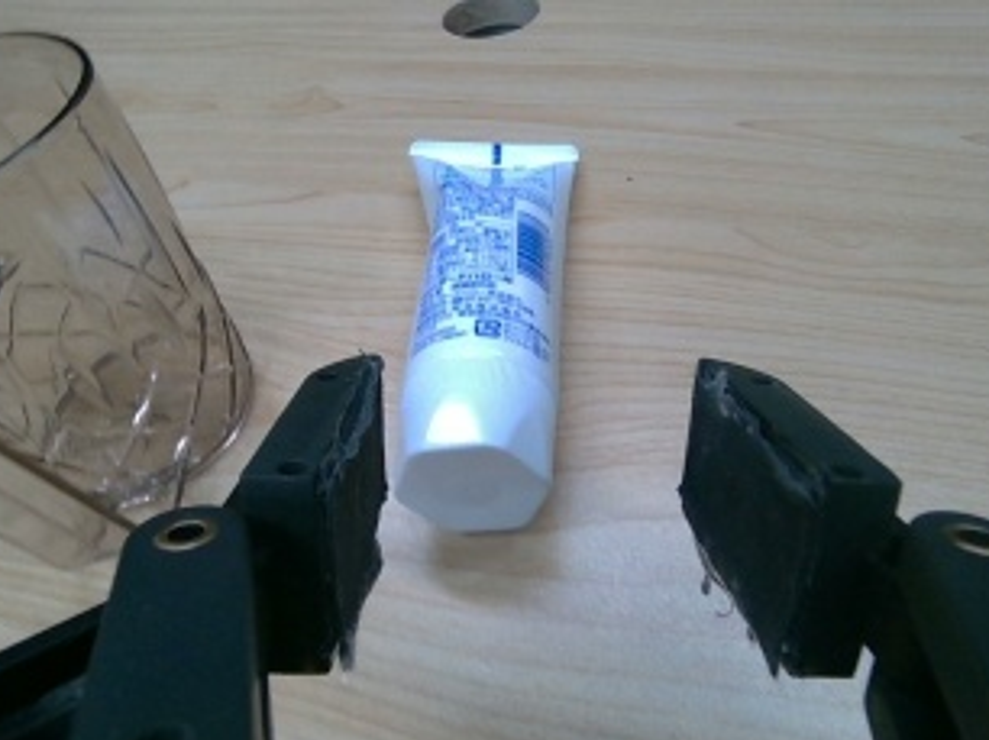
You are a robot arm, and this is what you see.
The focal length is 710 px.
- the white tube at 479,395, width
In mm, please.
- about 36 mm
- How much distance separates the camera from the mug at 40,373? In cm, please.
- about 15.0 cm
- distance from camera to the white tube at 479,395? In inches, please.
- about 6.1 in
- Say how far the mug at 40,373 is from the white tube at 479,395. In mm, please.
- about 95 mm
